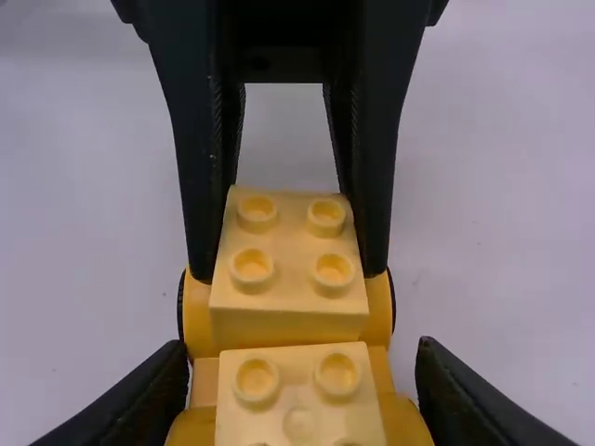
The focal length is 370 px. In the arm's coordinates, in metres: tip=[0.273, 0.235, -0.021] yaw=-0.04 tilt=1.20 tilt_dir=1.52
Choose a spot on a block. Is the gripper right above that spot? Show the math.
Block: pixel (302, 395)
Spot straight below the gripper: (301, 360)
Gap right in the picture ~ 0.001 m
Gap up in the picture ~ -0.016 m
Picture right, in the arm's axes = (cos(yaw), sin(yaw)) = (cos(-0.04), sin(-0.04)) = (0.999, -0.040)
Picture up, in the arm's axes = (-sin(yaw), cos(yaw)) = (0.040, 0.999)
Move = gap right * picture right + gap up * picture up = 0.001 * (0.999, -0.040) + (-0.016) * (0.040, 0.999) = (0.000, -0.016) m
Target = tip + move = (0.273, 0.235) + (0.000, -0.016) = (0.273, 0.219) m
Distance to move = sqrt(0.000**2 + (-0.016)**2) = 0.016 m
Lined up (within 0.02 m)? 0.016 < 0.02, so yes
